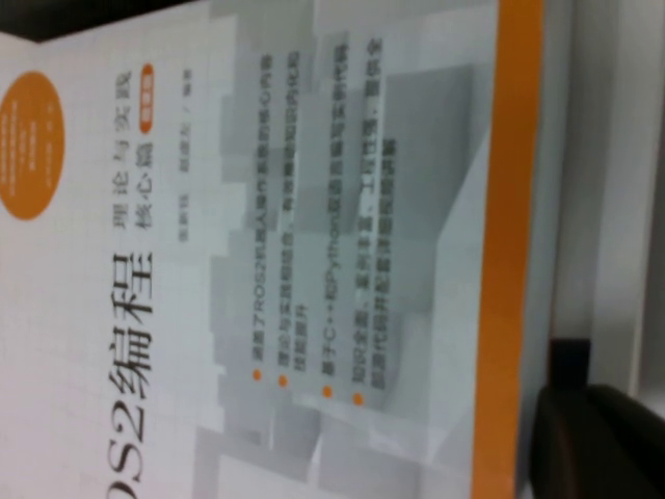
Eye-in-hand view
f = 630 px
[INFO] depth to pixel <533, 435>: 12 cm
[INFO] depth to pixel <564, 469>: 9 cm
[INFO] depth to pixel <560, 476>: 10 cm
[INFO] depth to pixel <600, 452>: 9 cm
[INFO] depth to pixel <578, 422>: 10 cm
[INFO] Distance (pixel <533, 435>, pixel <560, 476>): 2 cm
